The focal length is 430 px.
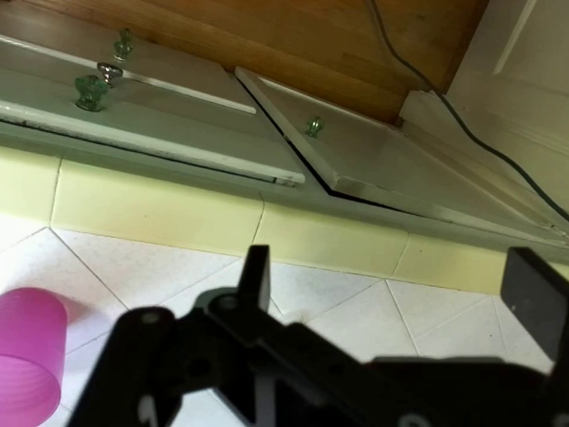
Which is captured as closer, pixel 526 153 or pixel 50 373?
pixel 50 373

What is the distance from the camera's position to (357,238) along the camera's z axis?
0.403 metres

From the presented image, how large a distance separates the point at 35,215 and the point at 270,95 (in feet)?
2.154

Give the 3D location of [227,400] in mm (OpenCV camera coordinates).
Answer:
(-14, 48, 112)

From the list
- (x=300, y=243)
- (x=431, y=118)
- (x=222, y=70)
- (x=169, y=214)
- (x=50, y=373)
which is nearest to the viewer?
(x=50, y=373)

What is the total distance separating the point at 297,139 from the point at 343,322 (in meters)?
0.274

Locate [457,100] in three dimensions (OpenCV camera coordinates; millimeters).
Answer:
(469, -307, 1163)

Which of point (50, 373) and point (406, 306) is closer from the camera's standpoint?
point (50, 373)

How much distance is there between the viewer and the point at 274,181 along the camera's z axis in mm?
452

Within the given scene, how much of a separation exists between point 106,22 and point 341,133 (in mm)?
653

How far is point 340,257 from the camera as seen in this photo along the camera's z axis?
409mm

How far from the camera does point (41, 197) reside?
31.9 centimetres

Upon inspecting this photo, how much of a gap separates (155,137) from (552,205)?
2.138 ft

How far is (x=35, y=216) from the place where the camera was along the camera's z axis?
0.324 metres

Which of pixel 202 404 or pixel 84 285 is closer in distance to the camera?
pixel 84 285

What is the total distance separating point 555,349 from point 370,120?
3.724 ft

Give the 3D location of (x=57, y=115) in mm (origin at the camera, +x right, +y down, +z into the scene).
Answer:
(-192, -83, 377)

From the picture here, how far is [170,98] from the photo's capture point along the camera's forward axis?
0.594m

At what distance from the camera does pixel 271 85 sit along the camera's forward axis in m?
1.088

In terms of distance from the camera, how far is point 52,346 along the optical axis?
313mm

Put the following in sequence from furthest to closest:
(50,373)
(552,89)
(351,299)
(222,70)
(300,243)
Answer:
(222,70), (552,89), (351,299), (300,243), (50,373)

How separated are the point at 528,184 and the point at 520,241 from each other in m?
0.409

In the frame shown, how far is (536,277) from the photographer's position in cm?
13.4
